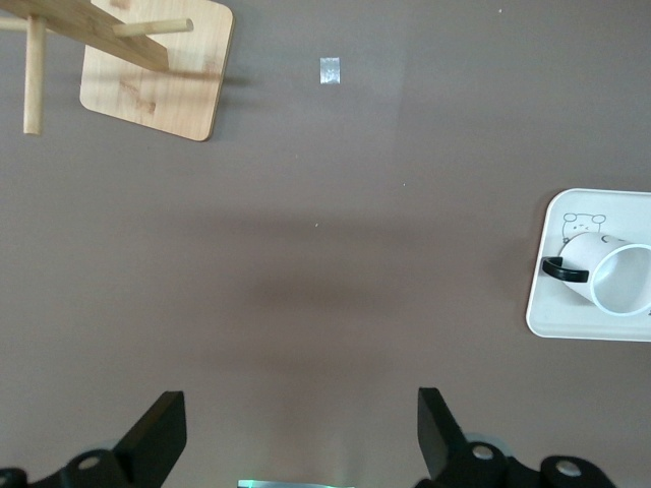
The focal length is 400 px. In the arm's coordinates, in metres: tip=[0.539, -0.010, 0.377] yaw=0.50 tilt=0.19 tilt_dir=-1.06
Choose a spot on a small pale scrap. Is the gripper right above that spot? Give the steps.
Small pale scrap: at (331, 66)
Going straight down, the gripper lands at: (319, 215)
Error right in the picture ≈ 0.020 m
Error up in the picture ≈ 0.186 m
Picture right, in the arm's axes = (cos(yaw), sin(yaw)) = (cos(0.50), sin(0.50)) = (0.878, 0.479)
Picture up, in the arm's axes = (-sin(yaw), cos(yaw)) = (-0.479, 0.878)
Move = error right * picture right + error up * picture up = 0.020 * (0.878, 0.479) + 0.186 * (-0.479, 0.878) = (-0.072, 0.173) m
Goal = tip + move = (0.539, -0.010) + (-0.072, 0.173) = (0.467, 0.163) m
Length of the move = sqrt((-0.072)^2 + 0.173^2) = 0.187 m
Lined up (within 0.02 m)? 0.187 >= 0.02, so no
